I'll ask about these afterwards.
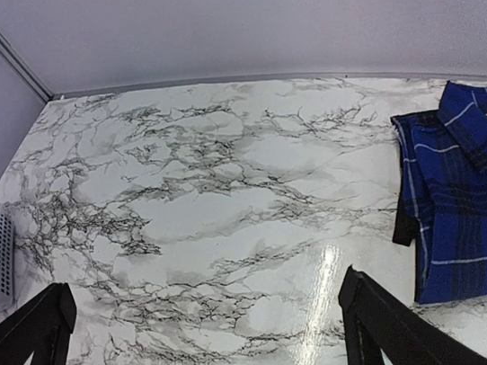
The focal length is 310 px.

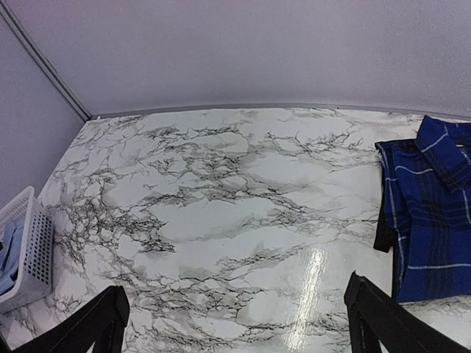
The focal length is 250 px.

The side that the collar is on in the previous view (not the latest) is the right.
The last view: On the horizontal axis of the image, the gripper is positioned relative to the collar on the left.
